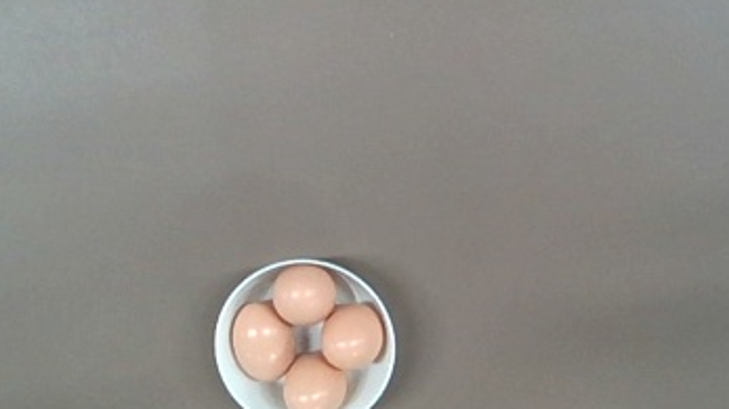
> What distance is there between the bowl seen at (259, 399) and the brown egg seen at (265, 340), in centimetres?
They're about 4.5 cm apart.
> Looking at the picture, what's the actual width of the brown egg seen at (265, 340), in centimetres?
I'd say 4.2 cm.
> distance from camera to the bowl seen at (259, 399), in centimetres?
Depth: 54.5 cm.
